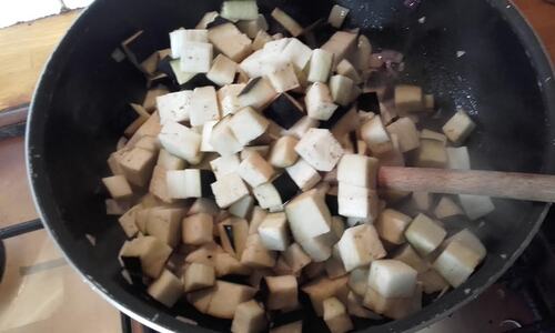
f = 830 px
Query: Tell me the width of the diced aubergine cube at pixel (221, 299) in the real world. Reply in plain English.
Result: I'd put it at 2.0 cm.
Query: In this picture, how far from the camera is the diced aubergine cube at pixel (221, 299)? Reply in plain English.
Result: Looks like 42.6 cm.
Query: Along its longest axis, how long is the diced aubergine cube at pixel (221, 299)? Reply in plain English.
Result: 3.3 cm.
